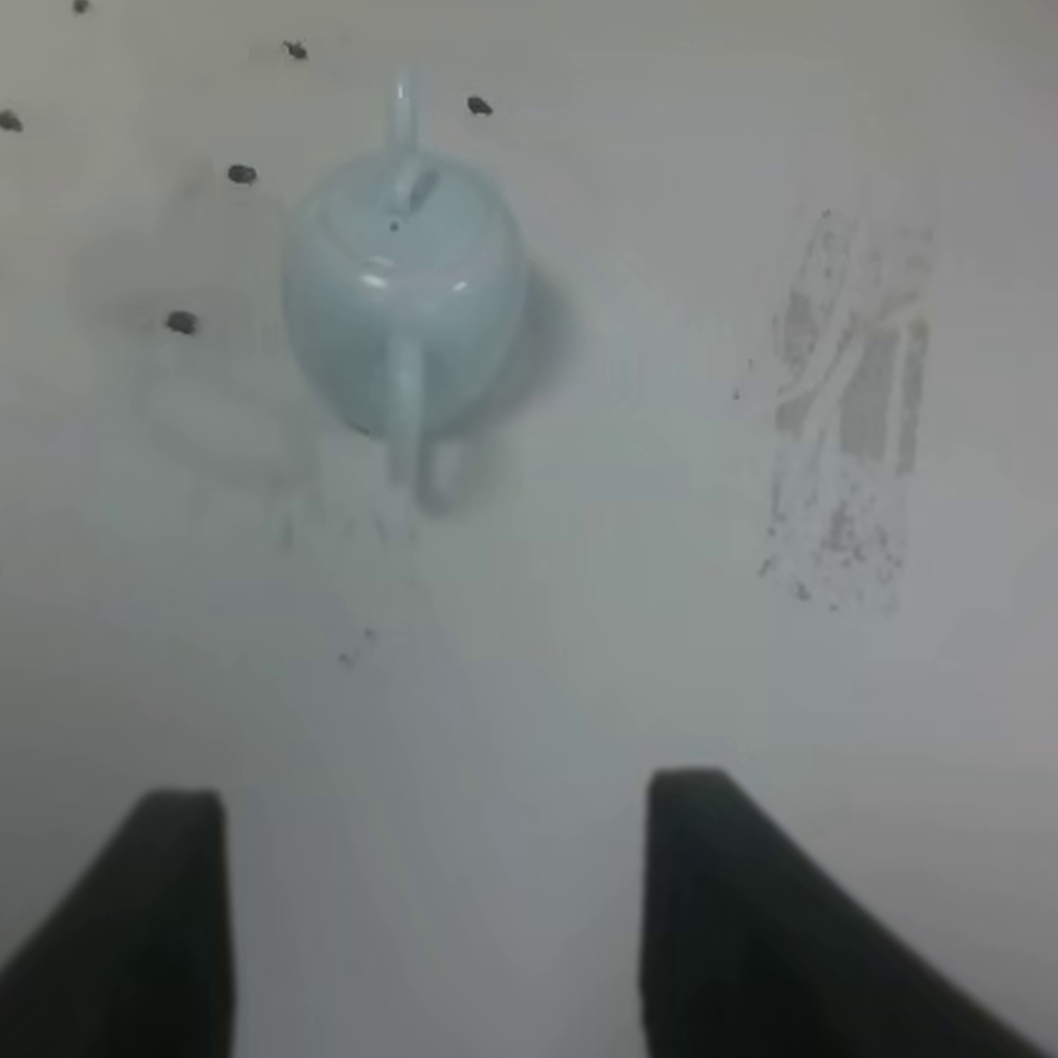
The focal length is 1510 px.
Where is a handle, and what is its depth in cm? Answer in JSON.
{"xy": [405, 358], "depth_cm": 40.0}
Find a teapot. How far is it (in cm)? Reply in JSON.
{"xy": [405, 277], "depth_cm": 39.9}
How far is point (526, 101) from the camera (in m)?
0.558
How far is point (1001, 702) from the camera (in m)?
0.405
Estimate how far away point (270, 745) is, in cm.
39.4
